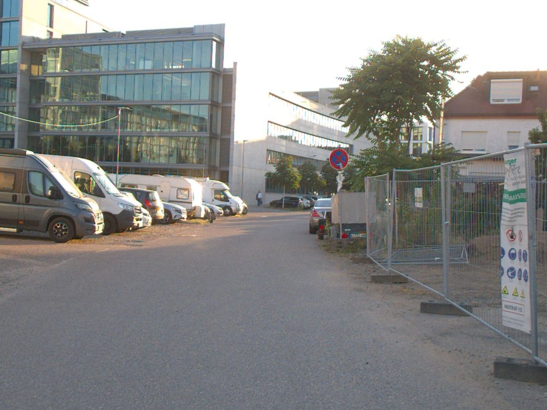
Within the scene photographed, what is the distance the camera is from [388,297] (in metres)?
10.6

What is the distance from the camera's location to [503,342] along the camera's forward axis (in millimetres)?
7465

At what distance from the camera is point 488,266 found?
1571cm

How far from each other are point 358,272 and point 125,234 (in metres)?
12.4

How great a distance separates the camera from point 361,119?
20.6m

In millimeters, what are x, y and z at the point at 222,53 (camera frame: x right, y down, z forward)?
(-5879, -16562, 77255)

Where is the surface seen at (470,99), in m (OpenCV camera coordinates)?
(11.45, -5.86, 39.94)

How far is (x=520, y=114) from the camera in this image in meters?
37.7

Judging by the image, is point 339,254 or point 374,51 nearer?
point 339,254

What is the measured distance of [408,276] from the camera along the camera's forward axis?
1279 centimetres

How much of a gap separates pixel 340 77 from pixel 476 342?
14.9 m

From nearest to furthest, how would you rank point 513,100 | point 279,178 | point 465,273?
point 465,273 → point 513,100 → point 279,178

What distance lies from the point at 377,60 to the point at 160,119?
5919 cm

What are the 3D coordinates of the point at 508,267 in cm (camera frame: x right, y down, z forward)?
(226, 57, 664)

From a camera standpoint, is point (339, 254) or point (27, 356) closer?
point (27, 356)

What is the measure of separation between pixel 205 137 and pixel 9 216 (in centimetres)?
5579

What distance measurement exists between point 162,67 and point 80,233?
2371 inches

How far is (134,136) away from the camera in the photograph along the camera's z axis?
7892cm

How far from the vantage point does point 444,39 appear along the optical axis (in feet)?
67.5

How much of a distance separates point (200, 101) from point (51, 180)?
56.8 meters

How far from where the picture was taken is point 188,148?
76223 millimetres

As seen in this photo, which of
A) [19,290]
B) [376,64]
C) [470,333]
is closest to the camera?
[470,333]

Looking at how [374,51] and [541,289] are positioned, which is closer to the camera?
[541,289]
